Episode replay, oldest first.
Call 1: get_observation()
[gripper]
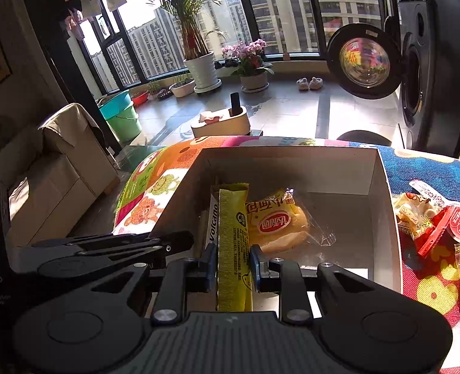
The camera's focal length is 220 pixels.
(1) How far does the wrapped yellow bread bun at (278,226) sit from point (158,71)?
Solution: 336.4 cm.
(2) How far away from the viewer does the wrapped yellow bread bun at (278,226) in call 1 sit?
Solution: 19.4 cm.
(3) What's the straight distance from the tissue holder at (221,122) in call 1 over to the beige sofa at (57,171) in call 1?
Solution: 97.2 cm.
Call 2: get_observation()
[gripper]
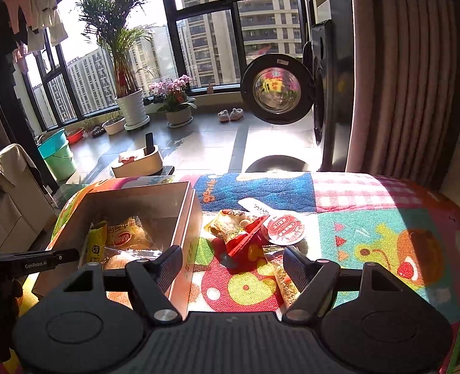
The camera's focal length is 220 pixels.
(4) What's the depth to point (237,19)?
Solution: 170.9 cm.
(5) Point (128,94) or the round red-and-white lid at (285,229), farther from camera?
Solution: Point (128,94).
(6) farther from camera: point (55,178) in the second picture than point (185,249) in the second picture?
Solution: Yep.
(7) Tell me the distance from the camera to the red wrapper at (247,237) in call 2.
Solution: 27.2 cm.
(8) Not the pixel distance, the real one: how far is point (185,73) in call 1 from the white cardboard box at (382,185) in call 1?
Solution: 285.2 cm.
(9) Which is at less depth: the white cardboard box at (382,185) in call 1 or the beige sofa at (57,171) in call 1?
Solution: The white cardboard box.
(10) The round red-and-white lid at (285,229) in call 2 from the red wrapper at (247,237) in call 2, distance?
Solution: 5.1 cm.
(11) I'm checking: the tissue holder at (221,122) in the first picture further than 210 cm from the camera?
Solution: Nope.
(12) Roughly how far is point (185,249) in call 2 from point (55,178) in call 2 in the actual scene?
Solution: 225.2 cm.
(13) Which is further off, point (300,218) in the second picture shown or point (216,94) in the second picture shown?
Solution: Point (216,94) in the second picture shown.
